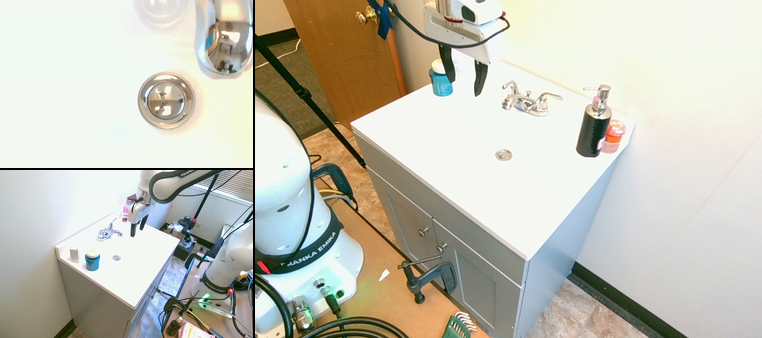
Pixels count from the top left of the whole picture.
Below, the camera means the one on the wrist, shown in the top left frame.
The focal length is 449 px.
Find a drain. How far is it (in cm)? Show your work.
Pixel: (166, 100)
Opposite edges: (146, 81), (186, 120)
Size in pixels = sqrt((186 - 146)**2 + (120 - 81)**2) = 56 px
Real size ~ 4.9 cm
Distance from the camera = focal length * real size / size in pixels = 449 * 4.9 / 56 = 39.3 cm
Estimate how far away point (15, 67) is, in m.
0.402
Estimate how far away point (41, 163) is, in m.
0.395
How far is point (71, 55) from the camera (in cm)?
40.2
